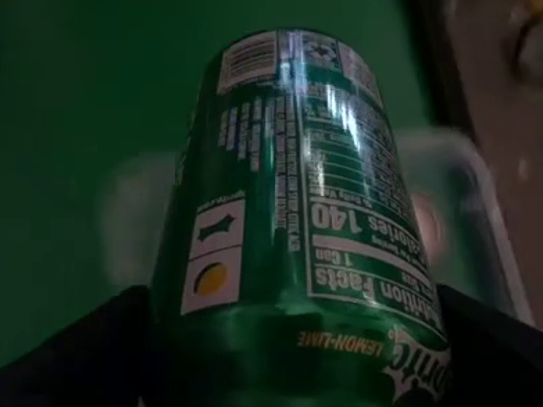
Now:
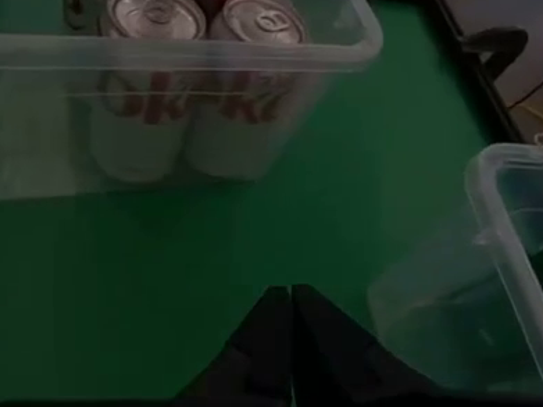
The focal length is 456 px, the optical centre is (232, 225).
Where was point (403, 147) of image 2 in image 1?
hidden
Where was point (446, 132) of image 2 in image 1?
[383, 74]
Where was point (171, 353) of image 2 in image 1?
hidden
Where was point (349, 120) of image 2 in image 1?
hidden
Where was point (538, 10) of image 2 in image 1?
out of view
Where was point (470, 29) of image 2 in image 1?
out of view
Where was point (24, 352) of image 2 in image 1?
out of view
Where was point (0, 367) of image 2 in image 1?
out of view
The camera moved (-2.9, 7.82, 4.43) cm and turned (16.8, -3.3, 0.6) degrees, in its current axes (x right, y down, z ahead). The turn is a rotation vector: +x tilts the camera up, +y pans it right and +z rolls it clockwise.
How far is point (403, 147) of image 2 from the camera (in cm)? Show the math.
Same point in image 1: hidden, so can't triangulate
Estimated depth ≈ 44.2 cm
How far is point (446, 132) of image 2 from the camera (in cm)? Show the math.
Same point in image 1: (383, 74)
Lens distortion: small
With the camera's turn undone = (383, 74) rotated by (-16.8, 3.3, -0.6) degrees = (403, 210)
Parallax in y = 210 - 132 = 78 px
Pixels from centre = 210 - 225 = -15 px
Depth = (focal length × move down - pixels from centre × move ahead) / parallax = (456 × 7.82 - (-15) × 4.43) / 78 = (3565.92 - (-66.45)) / 78 = 3632.37 / 78 = 46.6 cm
